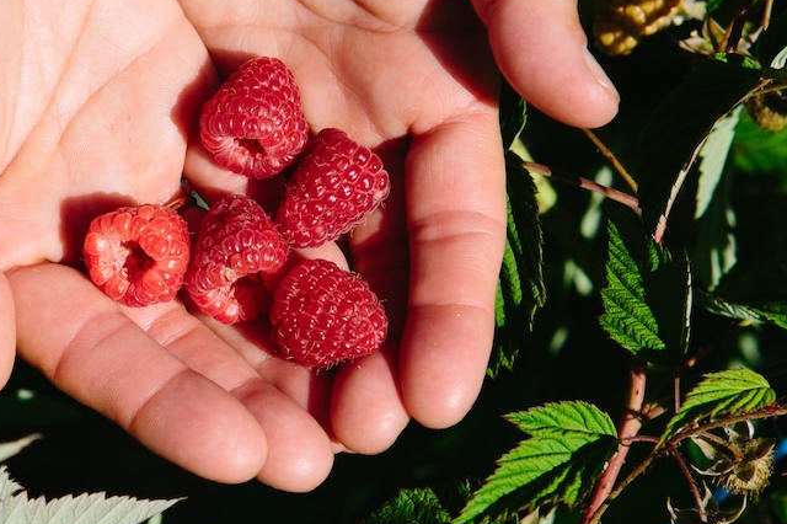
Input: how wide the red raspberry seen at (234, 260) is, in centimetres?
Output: 2.0 cm
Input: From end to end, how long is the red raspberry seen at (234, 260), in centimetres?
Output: 3.0 cm
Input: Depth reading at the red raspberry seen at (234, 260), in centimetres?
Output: 32.9 cm
